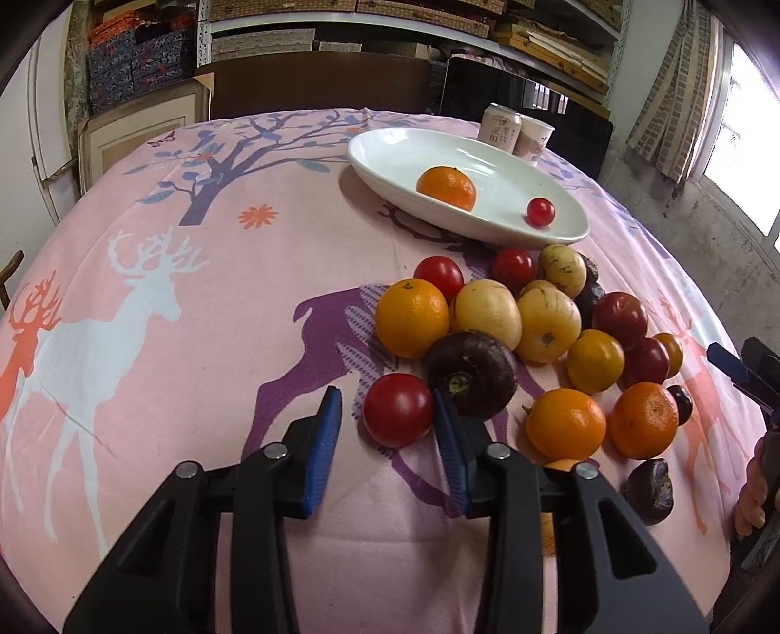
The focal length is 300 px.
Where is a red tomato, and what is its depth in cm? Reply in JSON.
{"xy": [399, 410], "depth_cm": 10.9}
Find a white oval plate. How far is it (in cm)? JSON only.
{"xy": [390, 151], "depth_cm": 30.3}
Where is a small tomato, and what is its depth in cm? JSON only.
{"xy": [540, 211], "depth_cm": 24.5}
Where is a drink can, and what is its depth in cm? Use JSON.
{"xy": [498, 128], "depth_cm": 37.9}
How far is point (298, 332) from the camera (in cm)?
15.3
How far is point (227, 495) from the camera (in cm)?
6.3
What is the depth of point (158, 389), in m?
0.115
